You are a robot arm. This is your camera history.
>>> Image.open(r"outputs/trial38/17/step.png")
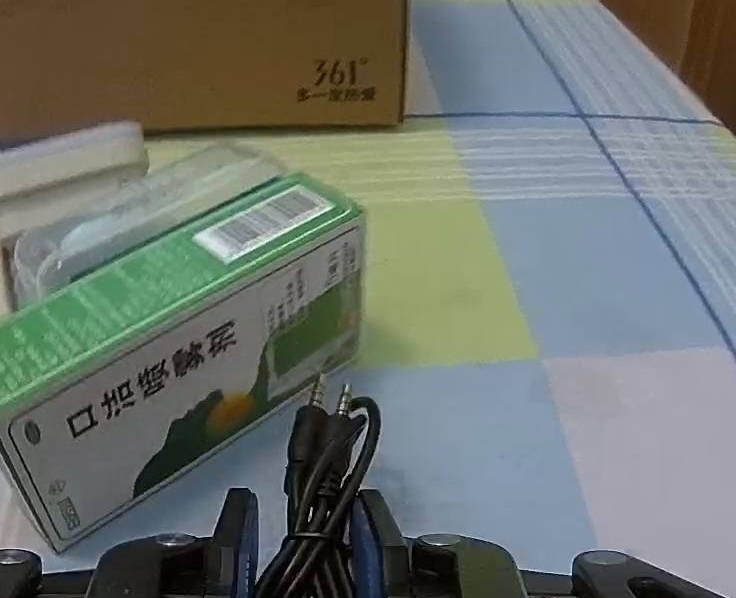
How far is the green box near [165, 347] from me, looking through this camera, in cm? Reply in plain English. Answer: That's 17.3 centimetres.
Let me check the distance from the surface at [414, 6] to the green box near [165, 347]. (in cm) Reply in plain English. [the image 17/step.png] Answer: 39.7 centimetres or so.
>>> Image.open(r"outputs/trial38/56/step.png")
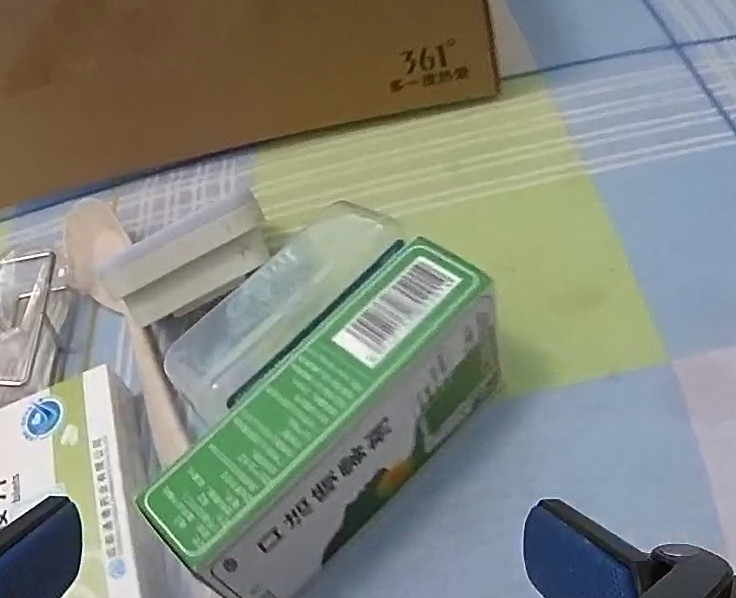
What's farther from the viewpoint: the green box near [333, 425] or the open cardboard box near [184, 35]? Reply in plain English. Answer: The open cardboard box.
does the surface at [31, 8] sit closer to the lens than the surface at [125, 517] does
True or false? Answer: False.
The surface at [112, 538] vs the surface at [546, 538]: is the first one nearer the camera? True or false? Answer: False.
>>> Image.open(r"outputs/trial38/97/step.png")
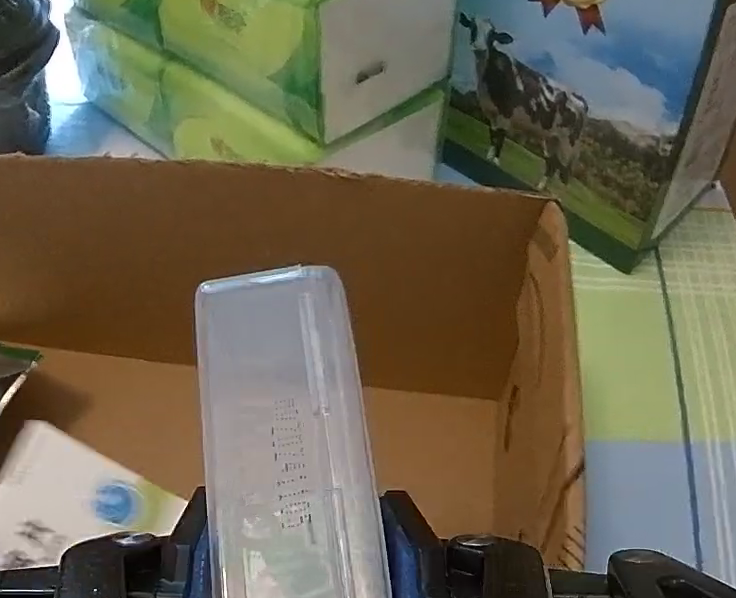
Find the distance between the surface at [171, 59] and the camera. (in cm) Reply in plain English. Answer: 39.4 centimetres.
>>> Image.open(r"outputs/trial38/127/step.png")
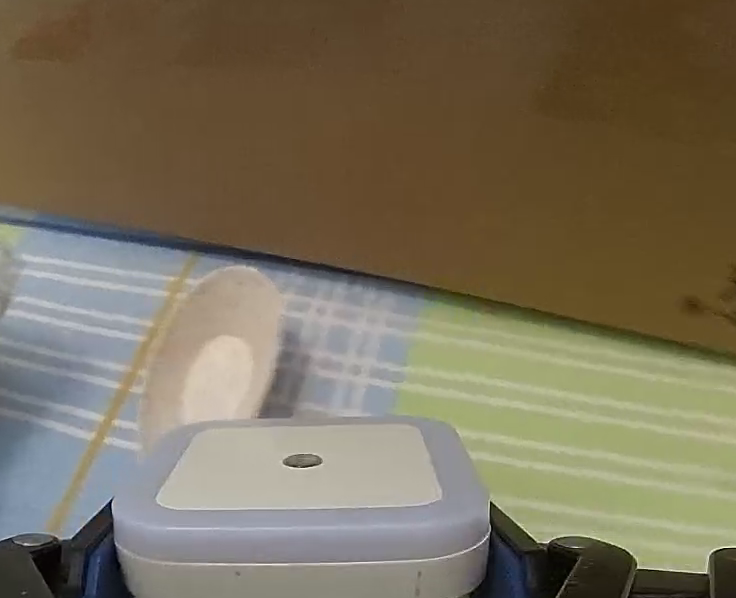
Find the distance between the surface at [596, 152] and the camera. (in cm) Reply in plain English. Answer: Around 16.4 centimetres.
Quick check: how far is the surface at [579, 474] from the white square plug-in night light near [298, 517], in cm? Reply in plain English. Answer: That's roughly 10.6 centimetres.
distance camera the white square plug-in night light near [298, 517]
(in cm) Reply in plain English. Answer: Depth: 9.9 centimetres.
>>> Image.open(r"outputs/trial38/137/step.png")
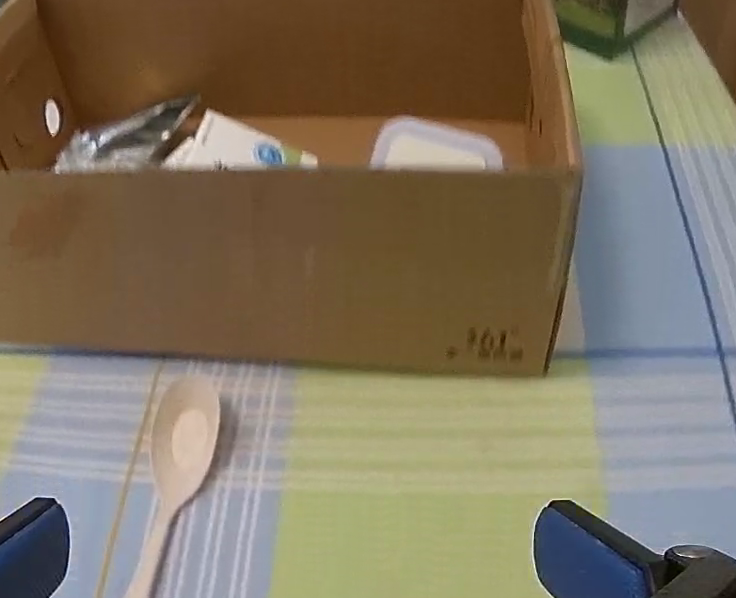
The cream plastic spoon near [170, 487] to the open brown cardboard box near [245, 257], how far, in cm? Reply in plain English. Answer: Just about 11.4 centimetres.
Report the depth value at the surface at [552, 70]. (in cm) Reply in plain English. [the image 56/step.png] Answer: I'd estimate 35.2 centimetres.
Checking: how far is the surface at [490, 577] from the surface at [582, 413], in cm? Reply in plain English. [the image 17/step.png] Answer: Straight line: 14.8 centimetres.
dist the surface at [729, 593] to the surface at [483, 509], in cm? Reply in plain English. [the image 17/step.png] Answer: I get 7.4 centimetres.
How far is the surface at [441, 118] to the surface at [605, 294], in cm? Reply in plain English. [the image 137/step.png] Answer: Straight line: 17.8 centimetres.
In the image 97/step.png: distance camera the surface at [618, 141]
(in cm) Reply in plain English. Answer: That's 36.4 centimetres.
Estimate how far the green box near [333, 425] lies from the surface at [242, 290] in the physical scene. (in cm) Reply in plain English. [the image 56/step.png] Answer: ~6.1 centimetres
